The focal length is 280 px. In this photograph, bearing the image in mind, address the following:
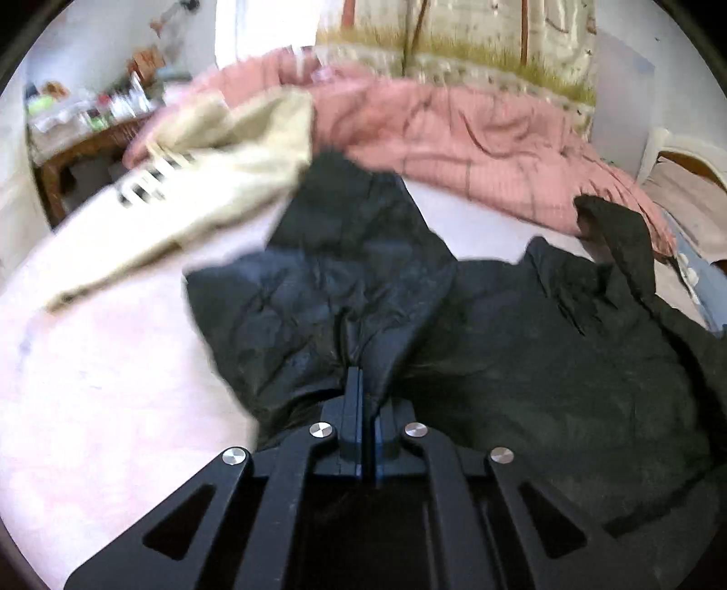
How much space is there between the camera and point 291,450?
0.226ft

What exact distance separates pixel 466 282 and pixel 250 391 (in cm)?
18.3

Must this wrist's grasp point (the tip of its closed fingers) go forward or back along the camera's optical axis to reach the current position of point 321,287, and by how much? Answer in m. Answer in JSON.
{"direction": "forward", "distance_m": 0.031}

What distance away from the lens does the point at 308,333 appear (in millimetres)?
140

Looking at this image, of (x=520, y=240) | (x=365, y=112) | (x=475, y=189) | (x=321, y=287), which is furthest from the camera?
(x=365, y=112)

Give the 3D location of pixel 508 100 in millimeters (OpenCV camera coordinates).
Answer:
(348, -475, 449)

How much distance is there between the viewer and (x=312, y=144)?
44.9 centimetres

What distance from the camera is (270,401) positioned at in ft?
0.395

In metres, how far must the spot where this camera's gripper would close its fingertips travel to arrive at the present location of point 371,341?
0.020

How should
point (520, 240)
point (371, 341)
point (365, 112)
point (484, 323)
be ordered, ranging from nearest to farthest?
point (371, 341), point (484, 323), point (520, 240), point (365, 112)

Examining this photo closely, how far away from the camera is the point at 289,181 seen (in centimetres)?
38.5

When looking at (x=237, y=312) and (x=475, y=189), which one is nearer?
(x=237, y=312)

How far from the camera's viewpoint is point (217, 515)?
0.043 meters

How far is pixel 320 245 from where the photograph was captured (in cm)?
18.6

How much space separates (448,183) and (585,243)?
0.260m

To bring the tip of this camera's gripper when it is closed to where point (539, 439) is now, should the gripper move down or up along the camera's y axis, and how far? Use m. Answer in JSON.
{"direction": "down", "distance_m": 0.044}

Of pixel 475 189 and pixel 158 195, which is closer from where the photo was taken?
pixel 158 195

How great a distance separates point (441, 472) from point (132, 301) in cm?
29.4

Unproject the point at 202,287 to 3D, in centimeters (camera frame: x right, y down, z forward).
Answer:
(-9.1, -1.0, 14.4)

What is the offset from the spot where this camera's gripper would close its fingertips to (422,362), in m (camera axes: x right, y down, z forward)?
(0.039, 0.000, 0.033)

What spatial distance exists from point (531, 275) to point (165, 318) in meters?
0.341

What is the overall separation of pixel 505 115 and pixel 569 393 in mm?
603

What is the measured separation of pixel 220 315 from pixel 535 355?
0.677 feet

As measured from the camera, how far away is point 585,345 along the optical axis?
0.172 metres

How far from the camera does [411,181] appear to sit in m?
0.444

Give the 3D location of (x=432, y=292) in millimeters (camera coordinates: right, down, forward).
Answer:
(44, -7, 163)

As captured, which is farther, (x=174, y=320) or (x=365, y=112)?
(x=365, y=112)
